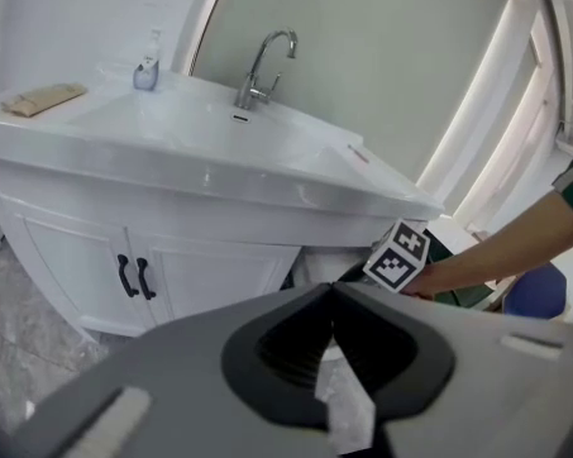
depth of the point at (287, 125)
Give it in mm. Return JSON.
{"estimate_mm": 573}
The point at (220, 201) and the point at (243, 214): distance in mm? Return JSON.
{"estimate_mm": 37}
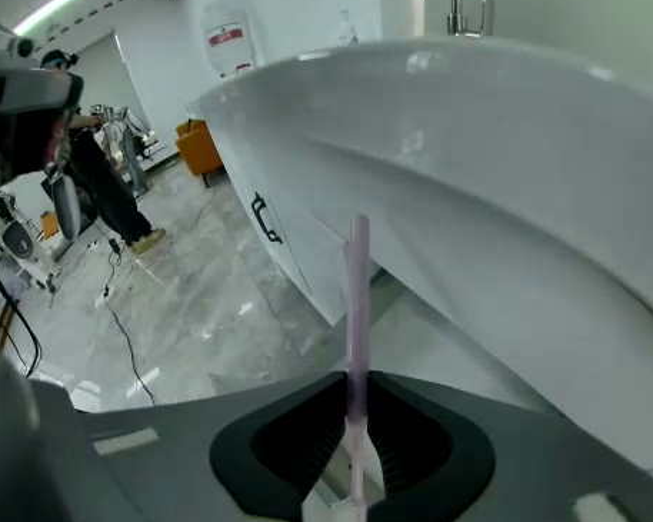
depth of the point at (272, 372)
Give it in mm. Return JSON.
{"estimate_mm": 726}
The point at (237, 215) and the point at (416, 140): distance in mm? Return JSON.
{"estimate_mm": 1595}
